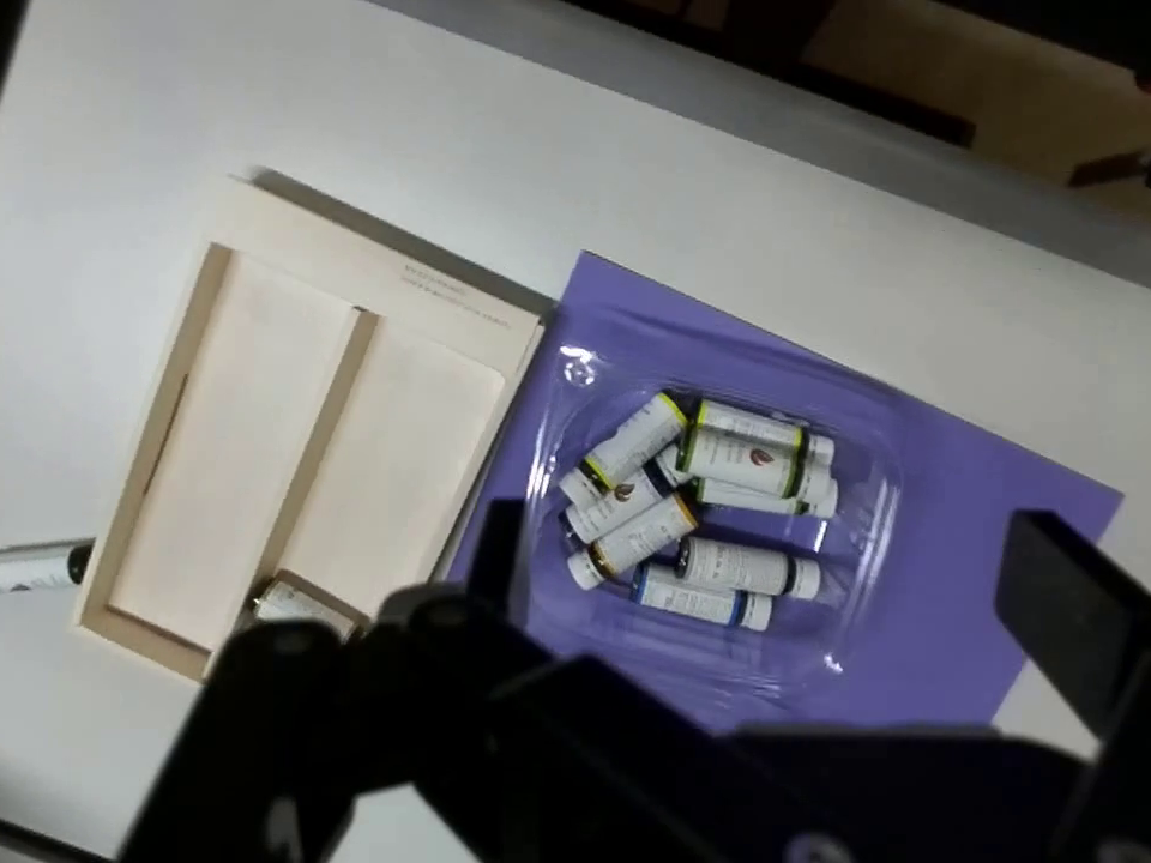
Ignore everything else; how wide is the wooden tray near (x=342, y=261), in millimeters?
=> 186 mm
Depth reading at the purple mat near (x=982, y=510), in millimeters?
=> 502 mm
